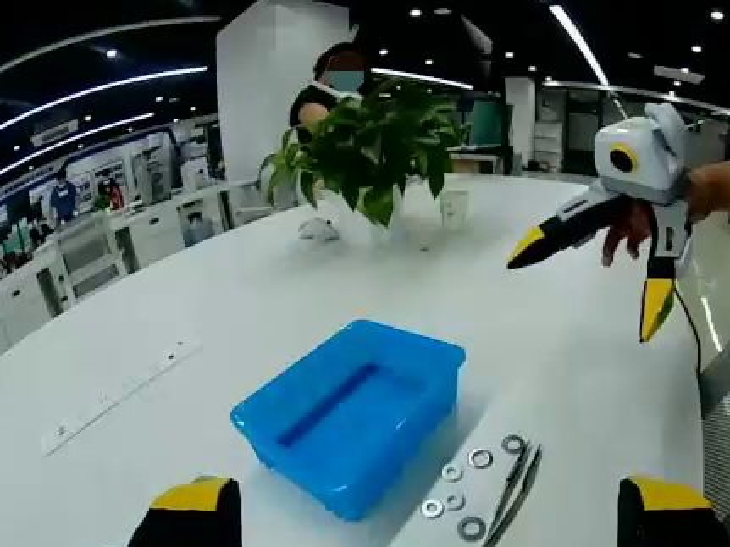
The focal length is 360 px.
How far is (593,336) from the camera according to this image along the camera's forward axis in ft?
1.174

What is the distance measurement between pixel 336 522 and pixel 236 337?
12.19 inches

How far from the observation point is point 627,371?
0.289m

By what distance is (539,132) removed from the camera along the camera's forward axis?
5.572 m

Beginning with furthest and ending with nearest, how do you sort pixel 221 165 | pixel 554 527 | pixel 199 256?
1. pixel 221 165
2. pixel 199 256
3. pixel 554 527

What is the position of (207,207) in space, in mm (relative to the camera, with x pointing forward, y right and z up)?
(4229, -2027, 881)

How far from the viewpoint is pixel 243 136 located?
3843 mm

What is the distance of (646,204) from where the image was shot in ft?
0.775

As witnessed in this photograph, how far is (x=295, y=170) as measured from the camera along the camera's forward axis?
0.648 m

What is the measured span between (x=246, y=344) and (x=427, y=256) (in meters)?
0.362

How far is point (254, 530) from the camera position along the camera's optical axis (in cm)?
19.8

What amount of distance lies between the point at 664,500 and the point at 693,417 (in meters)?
0.273

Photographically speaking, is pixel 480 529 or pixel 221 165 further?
pixel 221 165

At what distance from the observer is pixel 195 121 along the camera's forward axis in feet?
14.394

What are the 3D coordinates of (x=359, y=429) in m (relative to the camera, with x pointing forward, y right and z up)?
(0.281, -0.007, -0.130)

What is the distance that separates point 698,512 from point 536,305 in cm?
42.0

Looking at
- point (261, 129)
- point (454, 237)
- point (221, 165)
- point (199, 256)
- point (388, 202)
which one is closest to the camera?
point (388, 202)

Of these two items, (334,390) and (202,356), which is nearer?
(334,390)

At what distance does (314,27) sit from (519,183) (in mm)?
3529

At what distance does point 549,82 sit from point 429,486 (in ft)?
22.024

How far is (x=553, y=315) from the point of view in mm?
412

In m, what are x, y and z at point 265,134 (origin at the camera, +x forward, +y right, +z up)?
(3.753, -1.168, 1.580)

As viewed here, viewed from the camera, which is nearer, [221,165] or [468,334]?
[468,334]
